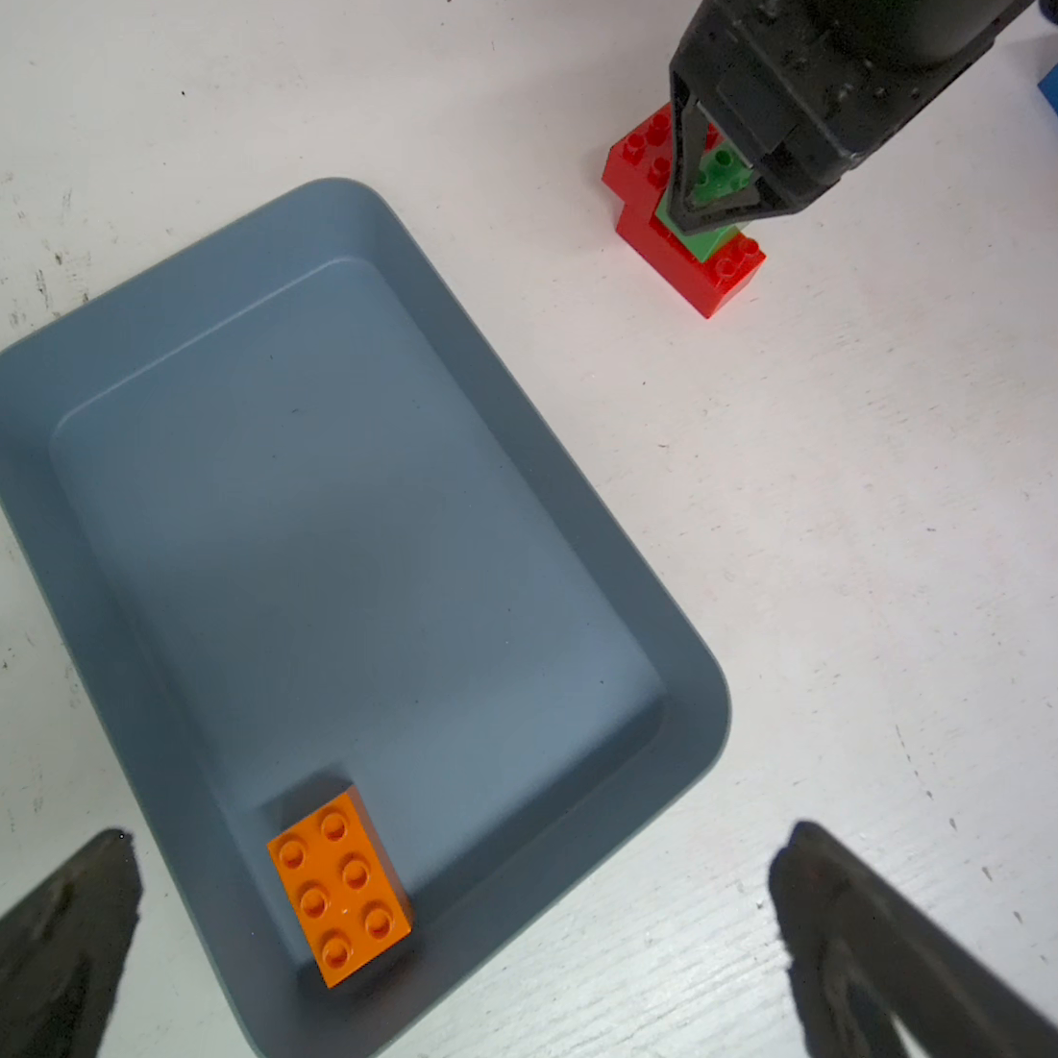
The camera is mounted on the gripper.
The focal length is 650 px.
Query: How big is the tray at (348, 586) along its longest side? (Unit: mm) Leave out the unit.
Result: 273
Query: Confirm or deny: the orange brick at (348, 895) is wider than 79 mm.
Result: No.
Query: Width across the tray at (348, 586), please. (Unit: mm) Leave out the unit.
Result: 190
Query: distance from camera to the tray at (348, 586)? (Unit: mm) Leave out the unit.
Result: 271
Query: For this image, determine the depth of the orange brick at (348, 895). (Unit: mm) Leave out the unit.
Result: 220
Query: Measure how far the tray at (348, 586) and the orange brick at (348, 895) are from each other. (Unit: mm) Leave out the unit.
Result: 105
